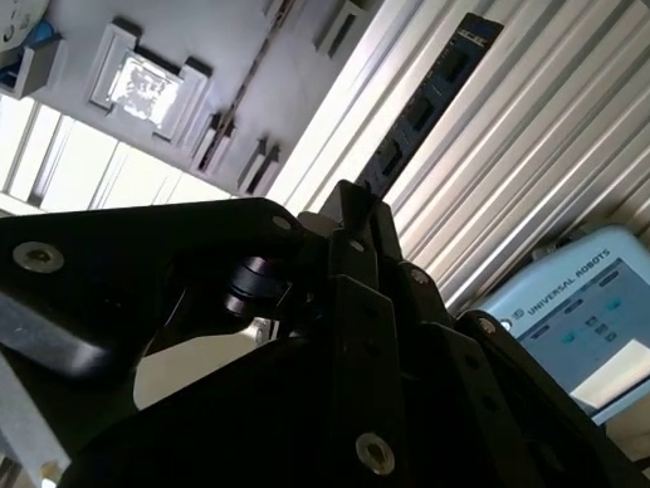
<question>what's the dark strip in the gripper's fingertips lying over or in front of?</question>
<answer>a ridged metallic surface</answer>
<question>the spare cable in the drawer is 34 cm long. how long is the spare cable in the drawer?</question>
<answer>34 cm</answer>
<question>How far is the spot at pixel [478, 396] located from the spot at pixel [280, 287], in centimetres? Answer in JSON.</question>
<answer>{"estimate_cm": 5}</answer>
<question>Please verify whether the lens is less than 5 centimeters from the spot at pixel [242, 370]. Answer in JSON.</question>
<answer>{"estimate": false}</answer>
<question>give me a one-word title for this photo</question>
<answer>robotics</answer>
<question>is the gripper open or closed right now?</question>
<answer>closed on something</answer>
